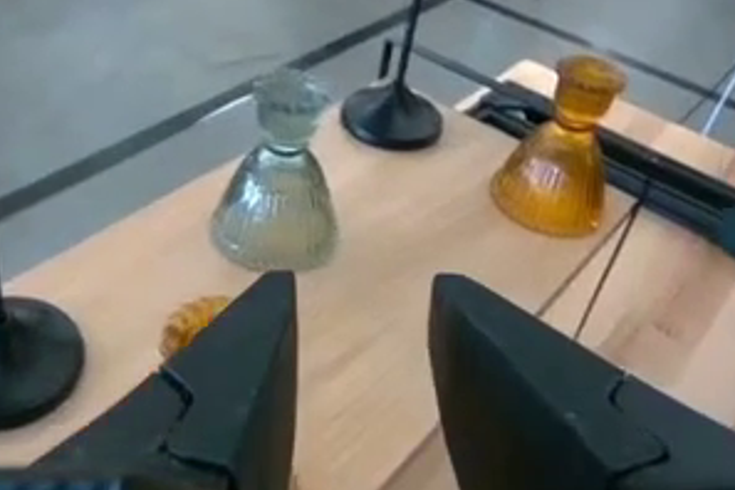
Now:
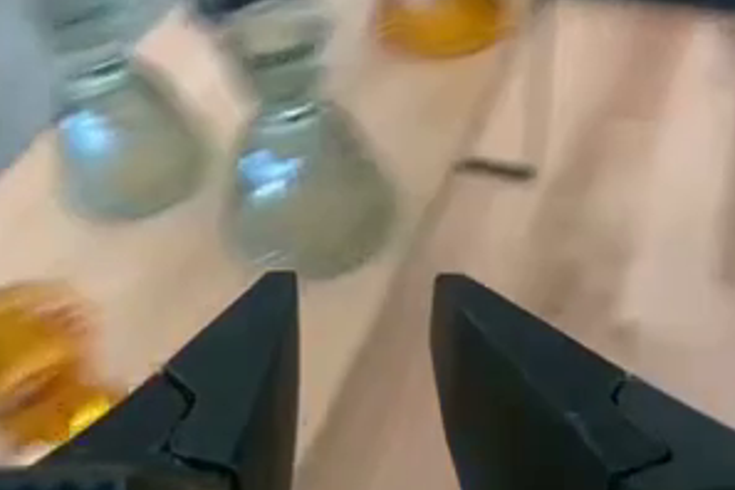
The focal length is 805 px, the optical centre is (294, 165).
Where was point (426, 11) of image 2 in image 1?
[542, 191]
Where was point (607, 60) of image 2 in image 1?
[660, 277]
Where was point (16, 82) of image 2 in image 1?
[96, 93]
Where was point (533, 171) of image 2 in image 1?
hidden
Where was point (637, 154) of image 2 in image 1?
[663, 368]
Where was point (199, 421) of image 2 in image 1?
on the gripper
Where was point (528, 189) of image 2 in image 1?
hidden
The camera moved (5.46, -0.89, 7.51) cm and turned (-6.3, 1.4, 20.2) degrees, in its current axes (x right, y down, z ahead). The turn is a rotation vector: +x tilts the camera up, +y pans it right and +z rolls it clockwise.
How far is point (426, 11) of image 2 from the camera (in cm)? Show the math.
In image 1: (542, 191)
Lens distortion: small
Corrected for the turn = (542, 191) rotated by (6.3, -1.4, -20.2) degrees = (501, 20)
Parallax in x = 501 - 426 = 75 px
Pixels from centre = 501 - 294 = 207 px
Depth = (focal length * move right - pixels from centre * move ahead) / parallax = (805 * 5.46 - 207 * 7.51) / 75 = (4395.3 - 1554.57) / 75 = 2840.73 / 75 = 37.9 cm
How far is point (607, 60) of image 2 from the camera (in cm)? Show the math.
In image 1: (660, 277)
Lens distortion: small
Corrected for the turn = (660, 277) rotated by (6.3, -1.4, -20.2) degrees = (637, 61)
Parallax in x = 637 - 607 = 30 px
Pixels from centre = 637 - 294 = 343 px
Depth = (focal length * move right - pixels from centre * move ahead) / parallax = (805 * 5.46 - 343 * 7.51) / 30 = (4395.3 - 2575.93) / 30 = 1819.37 / 30 = 60.6 cm
